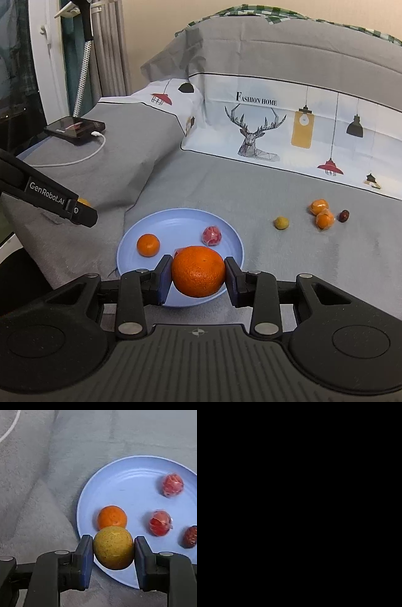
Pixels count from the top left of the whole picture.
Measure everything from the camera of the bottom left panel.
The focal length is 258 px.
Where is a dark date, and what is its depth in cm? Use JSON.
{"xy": [192, 536], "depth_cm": 31.9}
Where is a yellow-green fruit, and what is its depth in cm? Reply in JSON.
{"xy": [113, 548], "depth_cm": 13.2}
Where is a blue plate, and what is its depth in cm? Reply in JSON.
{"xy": [123, 487], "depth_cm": 36.6}
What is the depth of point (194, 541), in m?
0.317
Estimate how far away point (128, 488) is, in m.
0.367
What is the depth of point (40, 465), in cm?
31.0
